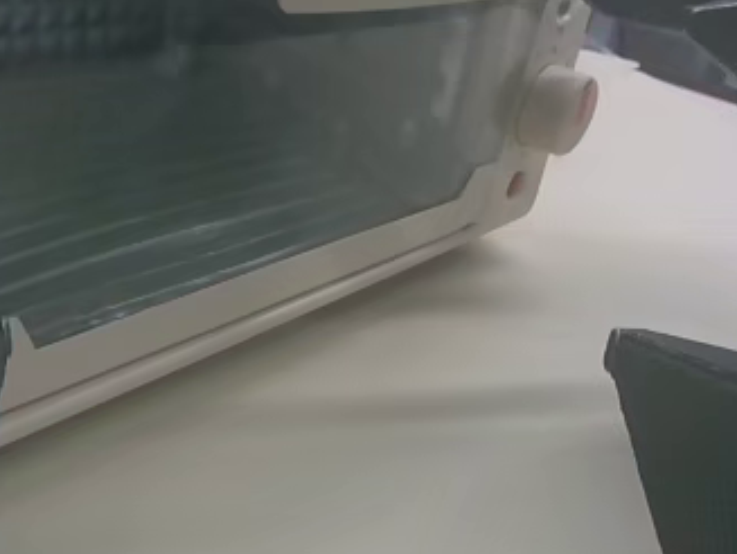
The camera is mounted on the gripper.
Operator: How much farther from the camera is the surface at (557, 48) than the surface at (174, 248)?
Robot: About 10.4 centimeters.
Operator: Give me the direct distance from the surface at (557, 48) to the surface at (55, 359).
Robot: About 23.4 centimeters.
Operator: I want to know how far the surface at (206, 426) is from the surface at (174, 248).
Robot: About 6.2 centimeters.
